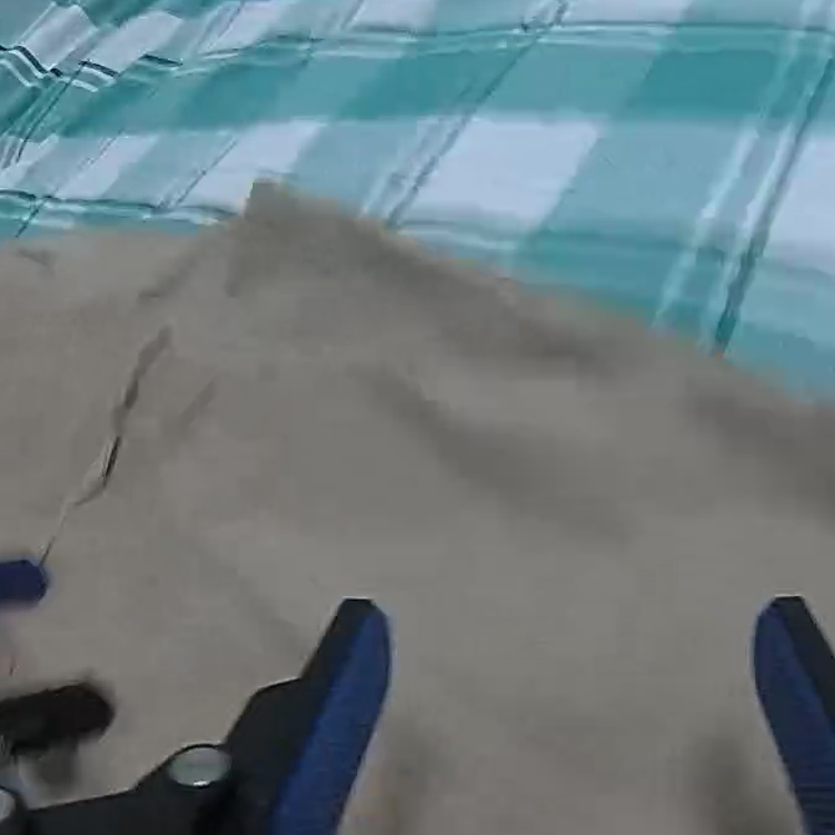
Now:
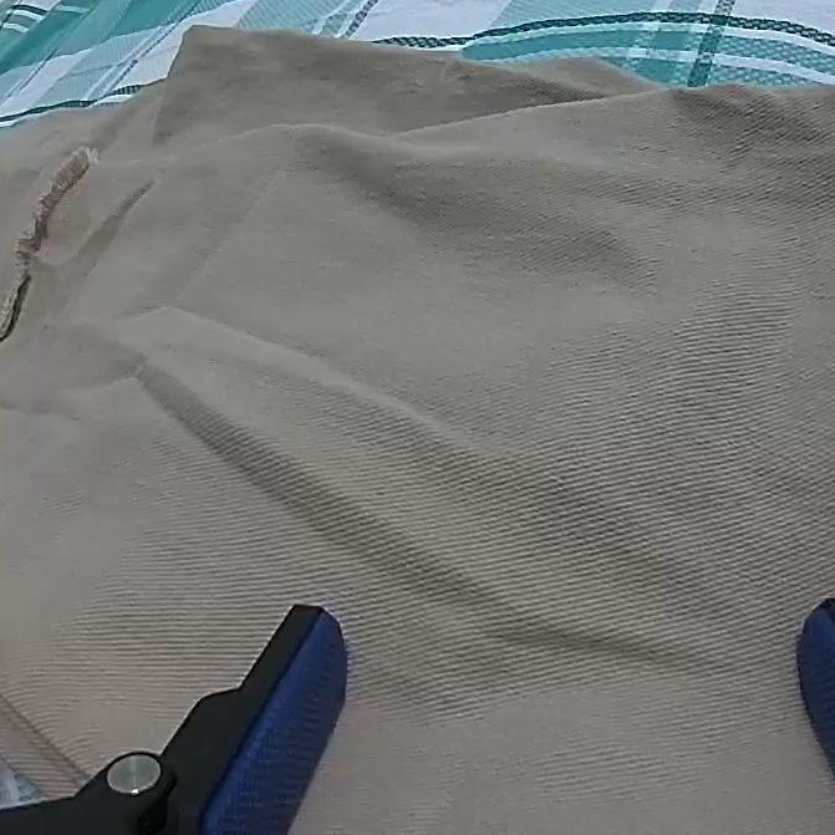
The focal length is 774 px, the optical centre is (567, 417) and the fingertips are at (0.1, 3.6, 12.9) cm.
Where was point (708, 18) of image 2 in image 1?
[741, 257]
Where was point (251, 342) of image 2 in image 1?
[326, 566]
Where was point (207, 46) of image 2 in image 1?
[277, 217]
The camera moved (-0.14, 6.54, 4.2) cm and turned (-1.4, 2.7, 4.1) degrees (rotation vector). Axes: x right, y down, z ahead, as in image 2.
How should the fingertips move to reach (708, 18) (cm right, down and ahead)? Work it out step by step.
Match in image 1: (741, 257)
Lens distortion: too large to triangulate
Depth by eye ≈ 24.0 cm
Right of the camera ≈ 4.9 cm
Down from the camera ≈ -13.9 cm
Offset = (right, down, depth) - fingertips = (4.9, -13.9, 24.0) - (0.1, 3.6, 12.9) = (4.8, -17.5, 11.1) cm
Would closing now pinch that exact spot? no
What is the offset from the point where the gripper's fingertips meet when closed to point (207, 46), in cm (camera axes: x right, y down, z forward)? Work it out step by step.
Match in image 1: (277, 217)
Lens distortion: too large to triangulate
Depth by eye ≈ 24.5 cm
Right of the camera ≈ -13.7 cm
Down from the camera ≈ -14.1 cm
Offset = (right, down, depth) - fingertips = (-13.7, -14.1, 24.5) - (0.1, 3.6, 12.9) = (-13.8, -17.7, 11.6) cm
Would closing now pinch that exact spot? no
